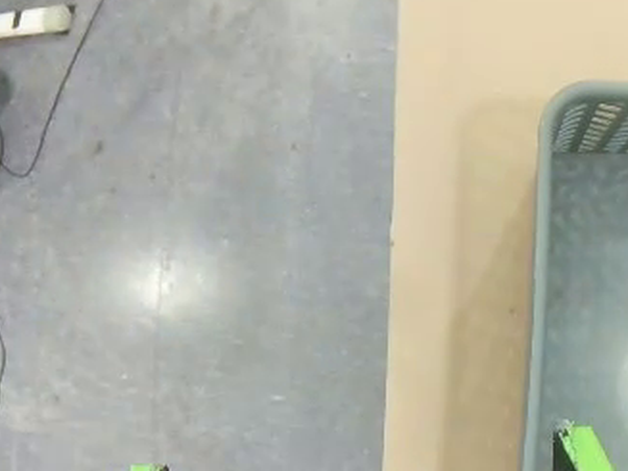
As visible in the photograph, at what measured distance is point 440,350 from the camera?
0.415 metres

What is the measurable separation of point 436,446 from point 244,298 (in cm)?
96.8

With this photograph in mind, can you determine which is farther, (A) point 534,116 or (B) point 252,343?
(B) point 252,343

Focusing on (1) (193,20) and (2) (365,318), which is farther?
(1) (193,20)

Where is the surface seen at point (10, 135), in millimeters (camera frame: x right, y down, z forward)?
(-710, -233, 1510)

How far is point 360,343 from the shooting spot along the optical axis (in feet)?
4.277

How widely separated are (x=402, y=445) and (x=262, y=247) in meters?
0.955

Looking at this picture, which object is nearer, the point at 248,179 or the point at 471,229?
the point at 471,229

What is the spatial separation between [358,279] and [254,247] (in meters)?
0.215

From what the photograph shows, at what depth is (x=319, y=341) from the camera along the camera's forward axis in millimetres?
1321

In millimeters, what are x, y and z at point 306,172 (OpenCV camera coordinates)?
(-16, -122, 1340)

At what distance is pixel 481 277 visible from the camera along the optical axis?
41.1cm

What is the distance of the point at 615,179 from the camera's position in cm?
38.9

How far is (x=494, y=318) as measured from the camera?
40.9 cm

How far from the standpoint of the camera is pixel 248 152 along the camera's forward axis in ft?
4.492

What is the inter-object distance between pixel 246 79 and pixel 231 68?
4.4 centimetres

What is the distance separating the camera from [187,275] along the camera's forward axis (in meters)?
1.388

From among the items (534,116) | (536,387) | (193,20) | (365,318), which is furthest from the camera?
(193,20)

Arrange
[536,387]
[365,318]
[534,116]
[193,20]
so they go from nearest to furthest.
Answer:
1. [536,387]
2. [534,116]
3. [365,318]
4. [193,20]

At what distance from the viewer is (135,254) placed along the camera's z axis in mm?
1415

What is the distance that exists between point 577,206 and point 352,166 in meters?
0.937

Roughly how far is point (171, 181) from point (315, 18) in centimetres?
44.0

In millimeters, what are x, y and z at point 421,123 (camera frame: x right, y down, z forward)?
(66, -69, 423)
